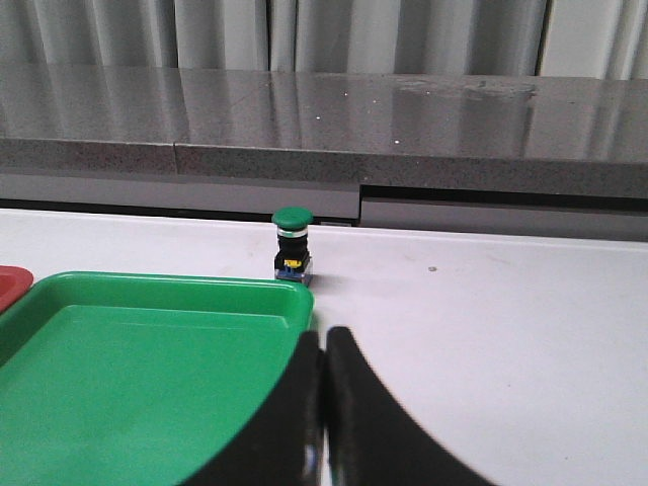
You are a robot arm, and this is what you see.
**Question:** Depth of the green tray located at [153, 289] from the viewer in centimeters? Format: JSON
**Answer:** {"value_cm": 44.9}

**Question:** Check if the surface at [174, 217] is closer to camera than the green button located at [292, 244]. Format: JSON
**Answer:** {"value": false}

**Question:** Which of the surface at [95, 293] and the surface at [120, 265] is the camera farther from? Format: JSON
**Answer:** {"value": "surface at [120, 265]"}

